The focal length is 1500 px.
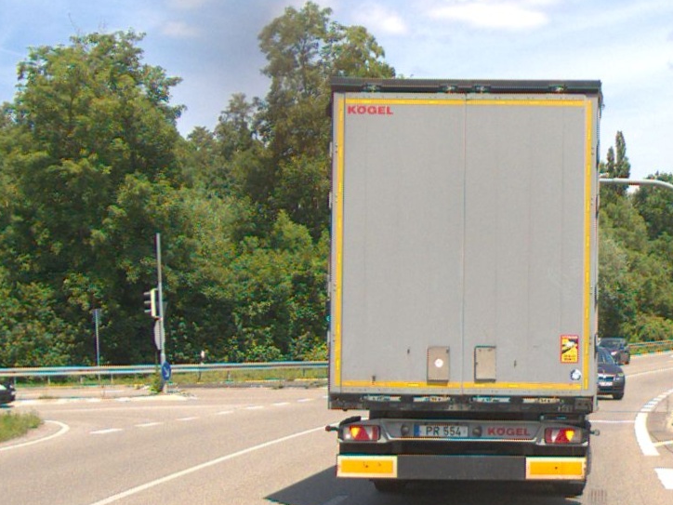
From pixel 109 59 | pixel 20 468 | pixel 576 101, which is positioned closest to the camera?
pixel 576 101

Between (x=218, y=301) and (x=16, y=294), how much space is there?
9006mm

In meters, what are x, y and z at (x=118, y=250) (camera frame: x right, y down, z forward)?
(-10.45, -0.05, 75.06)

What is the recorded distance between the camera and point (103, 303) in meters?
67.4

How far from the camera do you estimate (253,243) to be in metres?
77.0

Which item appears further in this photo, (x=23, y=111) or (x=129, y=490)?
(x=23, y=111)

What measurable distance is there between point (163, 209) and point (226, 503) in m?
51.8

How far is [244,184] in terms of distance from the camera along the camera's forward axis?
81165 millimetres

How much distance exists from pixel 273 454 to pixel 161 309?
35594 mm

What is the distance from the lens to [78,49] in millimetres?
74520

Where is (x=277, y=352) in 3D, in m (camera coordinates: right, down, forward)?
(-2.82, 4.57, 72.74)

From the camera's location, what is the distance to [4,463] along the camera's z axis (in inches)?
850

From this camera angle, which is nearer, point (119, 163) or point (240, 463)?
point (240, 463)

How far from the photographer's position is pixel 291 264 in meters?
75.3

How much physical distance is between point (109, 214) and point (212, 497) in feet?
179

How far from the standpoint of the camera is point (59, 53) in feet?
229

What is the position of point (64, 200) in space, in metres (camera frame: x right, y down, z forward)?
(-11.61, -2.08, 67.23)

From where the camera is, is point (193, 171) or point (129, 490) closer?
point (129, 490)

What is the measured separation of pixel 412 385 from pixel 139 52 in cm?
5758

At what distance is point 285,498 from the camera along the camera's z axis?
16.2 meters

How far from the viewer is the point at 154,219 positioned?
6658cm

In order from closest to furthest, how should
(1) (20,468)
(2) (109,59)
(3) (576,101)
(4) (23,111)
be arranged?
(3) (576,101) < (1) (20,468) < (4) (23,111) < (2) (109,59)

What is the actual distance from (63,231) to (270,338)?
10893 mm
